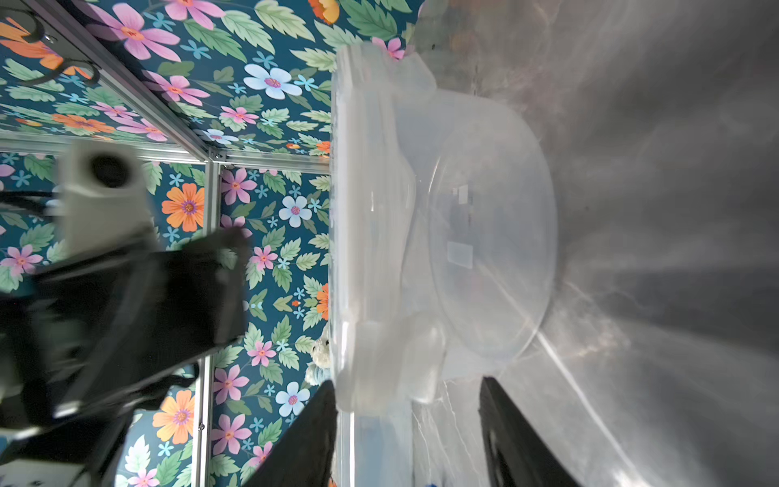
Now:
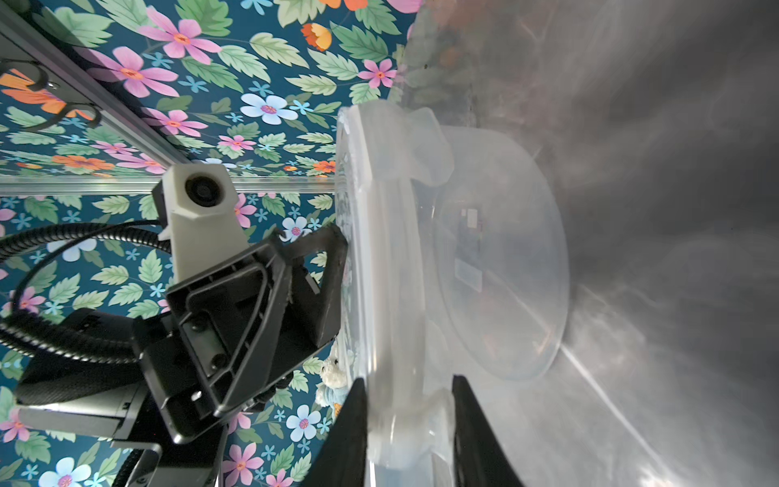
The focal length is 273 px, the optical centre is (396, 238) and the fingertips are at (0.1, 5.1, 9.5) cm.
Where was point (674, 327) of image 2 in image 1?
[662, 334]
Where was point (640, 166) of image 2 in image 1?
[641, 161]
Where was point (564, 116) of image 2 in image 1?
[569, 104]
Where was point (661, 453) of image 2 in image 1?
[636, 462]
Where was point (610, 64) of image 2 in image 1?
[620, 49]
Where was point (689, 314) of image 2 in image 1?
[678, 323]
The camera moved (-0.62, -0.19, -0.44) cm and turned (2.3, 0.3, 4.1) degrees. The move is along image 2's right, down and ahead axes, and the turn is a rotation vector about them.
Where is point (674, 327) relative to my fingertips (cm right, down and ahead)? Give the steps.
Match in image 1: (662, 334)
Lens distortion: small
Without the rotation = (662, 334) rotated by (-2.3, -0.3, -4.1) degrees = (669, 326)
Parallax in x = 669 - 674 = -5 px, too small to triangulate
Estimated depth ≈ 7.9 cm
Right of the camera ≈ 8.1 cm
Down from the camera ≈ 2.4 cm
From the fingertips = (right, down, depth) - fingertips = (8.1, 2.4, 7.9) - (0.1, 5.1, 9.5) = (8.0, -2.7, -1.6) cm
Would closing now pinch that exact spot? no
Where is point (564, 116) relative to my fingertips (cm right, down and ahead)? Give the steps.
Match in image 1: (569, 104)
Lens distortion: small, but non-square pixels can throw off triangulation
Estimated depth ≈ 11.0 cm
Right of the camera ≈ 6.8 cm
Down from the camera ≈ -4.6 cm
From the fingertips = (right, down, depth) - fingertips = (6.8, -4.6, 11.0) - (0.1, 5.1, 9.5) = (6.7, -9.7, 1.5) cm
Would closing now pinch that exact spot? no
